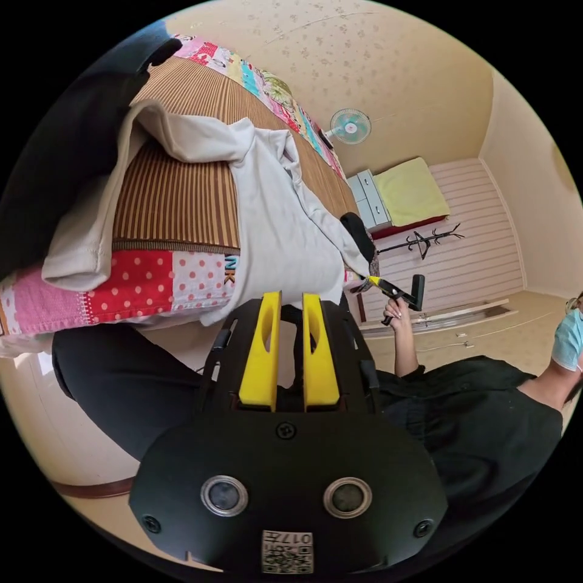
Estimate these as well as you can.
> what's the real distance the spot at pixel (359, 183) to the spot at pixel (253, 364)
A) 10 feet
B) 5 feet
A)
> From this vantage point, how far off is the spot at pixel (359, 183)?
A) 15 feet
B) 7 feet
B)
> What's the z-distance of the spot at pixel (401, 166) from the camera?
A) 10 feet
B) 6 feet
B)
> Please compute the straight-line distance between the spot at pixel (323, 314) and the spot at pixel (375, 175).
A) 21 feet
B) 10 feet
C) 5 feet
B)
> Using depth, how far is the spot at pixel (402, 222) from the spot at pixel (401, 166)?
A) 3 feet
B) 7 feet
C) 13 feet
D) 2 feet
A)
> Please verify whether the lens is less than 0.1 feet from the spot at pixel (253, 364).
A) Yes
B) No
B)
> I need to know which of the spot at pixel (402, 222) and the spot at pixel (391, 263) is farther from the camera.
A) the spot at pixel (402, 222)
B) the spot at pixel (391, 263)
B)
